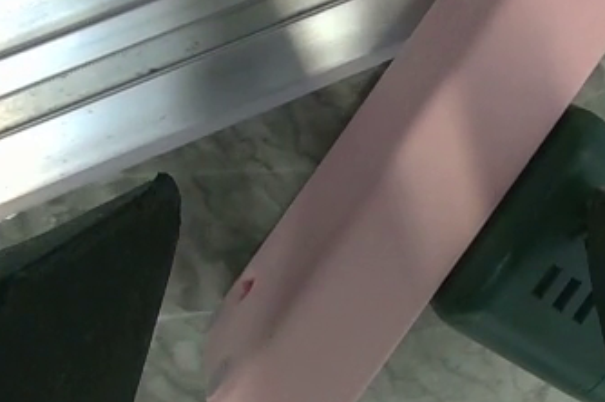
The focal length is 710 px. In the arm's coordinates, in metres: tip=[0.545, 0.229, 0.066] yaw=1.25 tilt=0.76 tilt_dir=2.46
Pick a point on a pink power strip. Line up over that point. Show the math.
Pink power strip: at (502, 55)
Where the gripper would land: (380, 199)
Gap right in the image ≈ 0.022 m
Gap up in the image ≈ 0.030 m
Image right, in the arm's axes = (cos(yaw), sin(yaw)) = (cos(1.25), sin(1.25)) = (0.315, 0.949)
Image up, in the arm's axes = (-sin(yaw), cos(yaw)) = (-0.949, 0.315)
Move = gap right · image right + gap up · image up = 0.022 · (0.315, 0.949) + 0.030 · (-0.949, 0.315) = (-0.022, 0.030) m
Target = tip + move = (0.545, 0.229) + (-0.022, 0.030) = (0.523, 0.259) m
Distance to move = √((-0.022)² + 0.030²) = 0.037 m
Lined up to begin with (within 0.02 m)? 0.037 ≥ 0.02, so no
